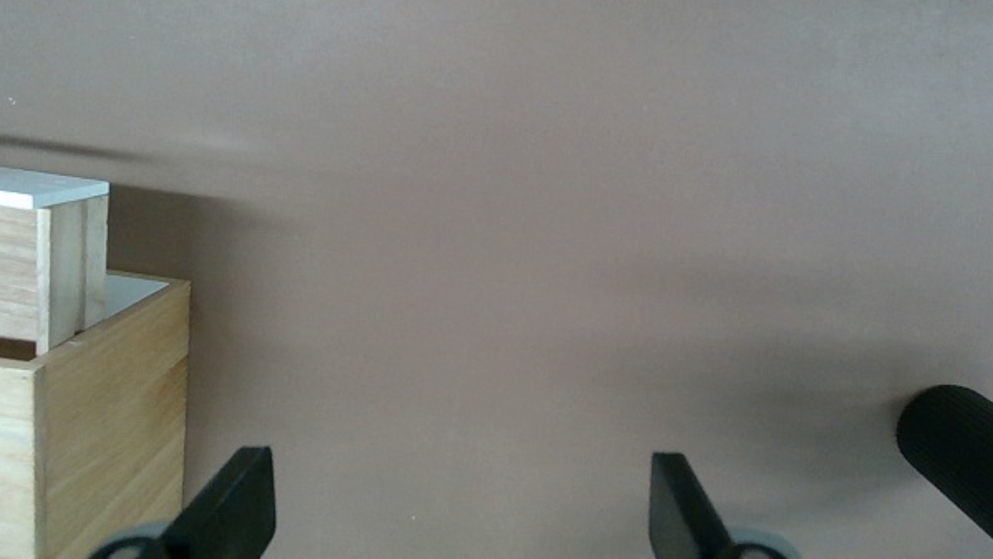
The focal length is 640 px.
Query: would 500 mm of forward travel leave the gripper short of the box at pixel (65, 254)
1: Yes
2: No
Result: 2
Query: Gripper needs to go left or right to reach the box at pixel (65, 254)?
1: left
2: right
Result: 1
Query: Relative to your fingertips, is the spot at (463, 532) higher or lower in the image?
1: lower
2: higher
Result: 1
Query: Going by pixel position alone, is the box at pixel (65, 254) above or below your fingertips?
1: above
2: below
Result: 1
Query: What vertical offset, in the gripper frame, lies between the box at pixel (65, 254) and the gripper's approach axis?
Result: up: 14 mm
